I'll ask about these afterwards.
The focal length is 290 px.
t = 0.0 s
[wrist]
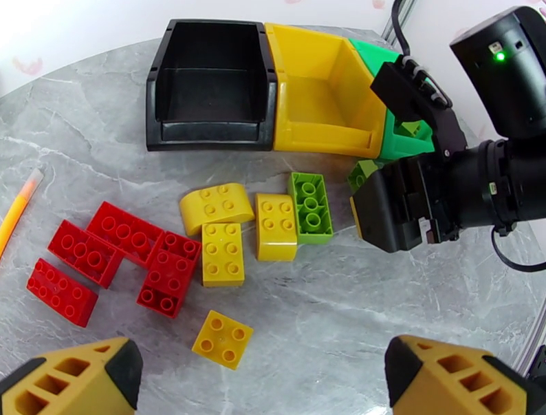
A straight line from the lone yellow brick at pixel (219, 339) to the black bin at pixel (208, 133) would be 18 cm long.
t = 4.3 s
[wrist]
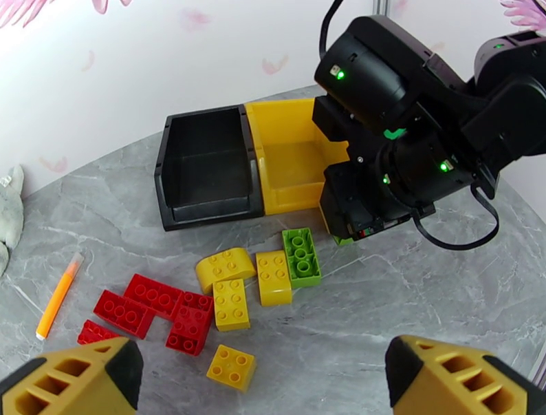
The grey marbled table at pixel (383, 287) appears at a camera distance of 30 cm.
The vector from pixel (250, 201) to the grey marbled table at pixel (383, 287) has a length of 18 cm.
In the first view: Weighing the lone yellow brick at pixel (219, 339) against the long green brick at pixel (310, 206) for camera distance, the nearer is the lone yellow brick.
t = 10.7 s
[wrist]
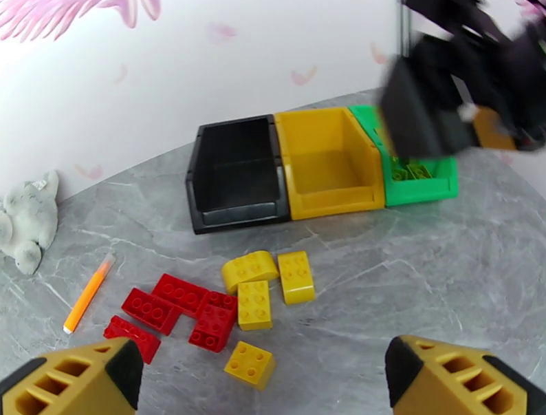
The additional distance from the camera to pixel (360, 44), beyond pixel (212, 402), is 36 cm.
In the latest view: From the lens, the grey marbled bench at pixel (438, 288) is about 28 cm away.
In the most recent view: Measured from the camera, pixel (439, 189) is 34 cm away.
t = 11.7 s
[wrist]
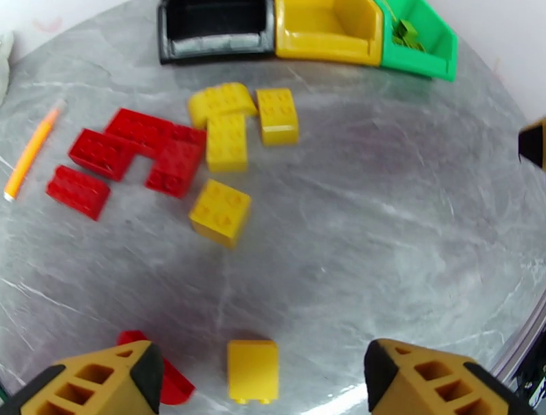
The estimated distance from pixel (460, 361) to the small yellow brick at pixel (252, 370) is 13 cm.
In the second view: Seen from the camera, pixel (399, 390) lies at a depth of 8 cm.
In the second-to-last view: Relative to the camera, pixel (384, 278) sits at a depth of 30 cm.
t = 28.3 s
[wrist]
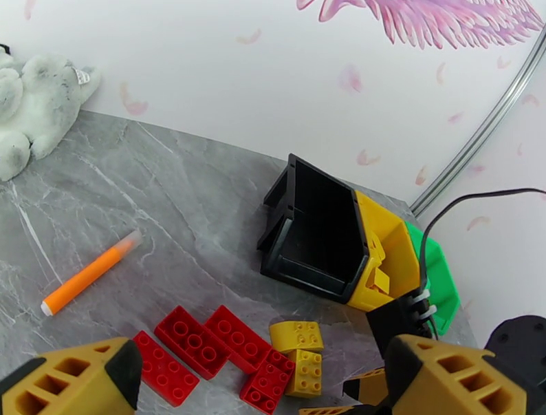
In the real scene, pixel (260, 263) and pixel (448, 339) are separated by 43 cm, point to point.
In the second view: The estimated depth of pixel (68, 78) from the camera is 35 cm.
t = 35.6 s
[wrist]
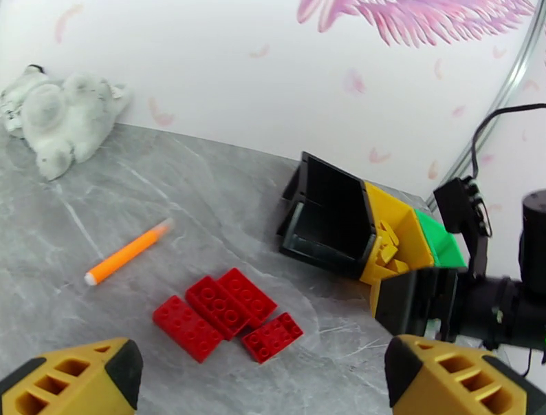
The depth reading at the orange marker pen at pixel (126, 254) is 27 cm.
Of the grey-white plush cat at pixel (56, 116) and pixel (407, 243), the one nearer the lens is the grey-white plush cat at pixel (56, 116).
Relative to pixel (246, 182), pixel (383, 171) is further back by 21 cm.
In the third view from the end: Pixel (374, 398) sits 8 cm from the camera.
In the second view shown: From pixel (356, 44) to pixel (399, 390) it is 18 cm.
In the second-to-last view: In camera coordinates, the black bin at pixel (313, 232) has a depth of 44 cm.
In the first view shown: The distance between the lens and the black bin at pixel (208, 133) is 26 cm.
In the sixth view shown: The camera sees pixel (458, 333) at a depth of 19 cm.
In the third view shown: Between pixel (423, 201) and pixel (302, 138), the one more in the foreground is pixel (423, 201).
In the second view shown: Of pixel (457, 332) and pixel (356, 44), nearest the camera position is pixel (356, 44).
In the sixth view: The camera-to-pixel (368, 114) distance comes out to 57 cm.
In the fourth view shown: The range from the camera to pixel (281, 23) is 25 cm.
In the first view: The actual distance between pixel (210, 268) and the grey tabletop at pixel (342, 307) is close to 12 cm.
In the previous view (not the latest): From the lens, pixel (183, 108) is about 43 cm away.
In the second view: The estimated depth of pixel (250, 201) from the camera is 33 cm.
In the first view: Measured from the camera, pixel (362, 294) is 25 cm away.
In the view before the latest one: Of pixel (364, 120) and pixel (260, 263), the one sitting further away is pixel (364, 120).
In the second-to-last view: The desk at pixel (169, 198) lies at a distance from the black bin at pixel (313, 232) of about 22 cm.
